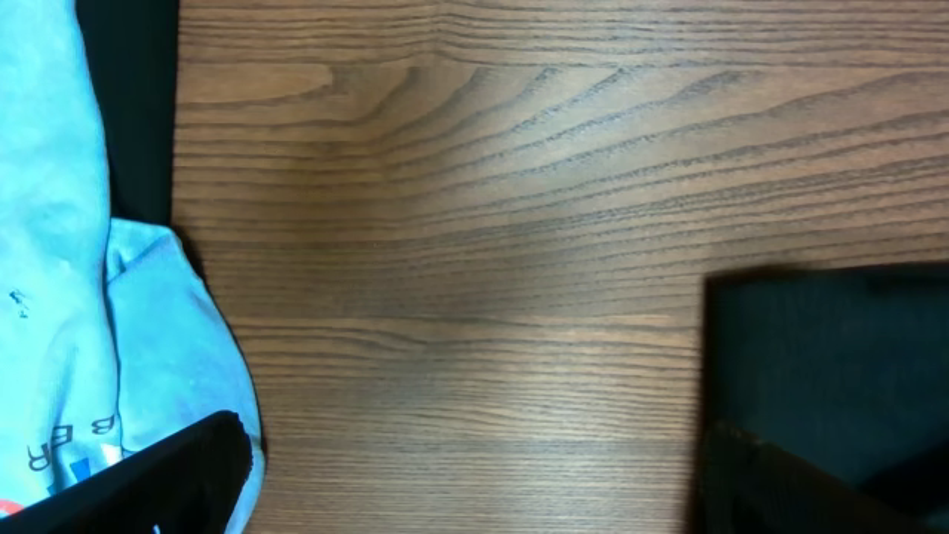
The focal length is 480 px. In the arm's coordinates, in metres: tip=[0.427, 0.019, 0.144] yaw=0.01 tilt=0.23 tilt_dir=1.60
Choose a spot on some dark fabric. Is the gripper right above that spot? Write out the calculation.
Dark fabric: at (129, 28)
Spot straight below the gripper: (475, 269)
Gap right in the image ~ -0.148 m
Gap up in the image ~ 0.107 m
Image right, in the arm's axes = (cos(yaw), sin(yaw)) = (cos(0.01), sin(0.01)) = (1.000, 0.010)
Image up, in the arm's axes = (-sin(yaw), cos(yaw)) = (-0.010, 1.000)
Move = gap right * image right + gap up * image up = -0.148 * (1.000, 0.010) + 0.107 * (-0.010, 1.000) = (-0.149, 0.106) m
Target = tip + move = (0.427, 0.019) + (-0.149, 0.106) = (0.278, 0.125) m
Distance to move = sqrt((-0.149)**2 + 0.106**2) = 0.183 m
Lined up (within 0.02 m)? 0.183 >= 0.02, so no
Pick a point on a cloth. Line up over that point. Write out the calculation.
Cloth: at (123, 364)
Spot straight below the gripper: (475, 269)
Gap right in the image ~ -0.173 m
Gap up in the image ~ -0.045 m
Image right, in the arm's axes = (cos(yaw), sin(yaw)) = (cos(0.01), sin(0.01)) = (1.000, 0.010)
Image up, in the arm's axes = (-sin(yaw), cos(yaw)) = (-0.010, 1.000)
Move = gap right * image right + gap up * image up = -0.173 * (1.000, 0.010) + (-0.045) * (-0.010, 1.000) = (-0.173, -0.047) m
Target = tip + move = (0.427, 0.019) + (-0.173, -0.047) = (0.254, -0.028) m
Distance to move = sqrt((-0.173)**2 + (-0.047)**2) = 0.179 m
Lined up before the move (within 0.02 m)? 0.179 >= 0.02, so no
